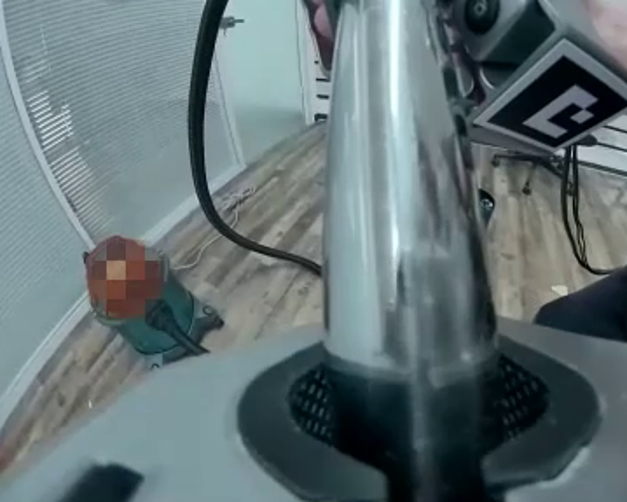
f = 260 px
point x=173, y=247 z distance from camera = 1.53 m.
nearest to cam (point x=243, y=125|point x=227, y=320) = Point x=227, y=320.
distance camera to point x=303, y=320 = 1.12 m.
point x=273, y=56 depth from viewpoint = 1.77 m.
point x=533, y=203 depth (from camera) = 1.28 m.
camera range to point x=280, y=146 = 2.22 m.
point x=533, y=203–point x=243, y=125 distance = 2.12 m.
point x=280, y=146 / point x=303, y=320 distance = 1.62 m.
